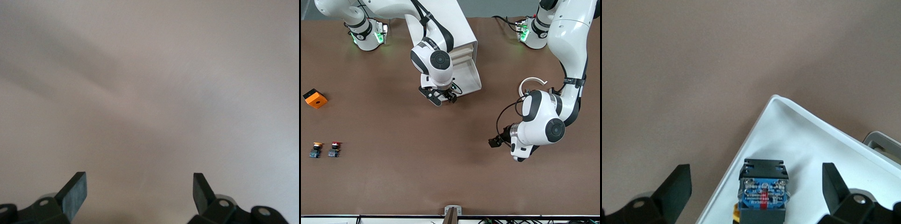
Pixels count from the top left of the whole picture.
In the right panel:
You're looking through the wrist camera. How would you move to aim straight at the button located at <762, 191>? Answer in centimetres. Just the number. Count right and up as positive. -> 0.5, -1.9
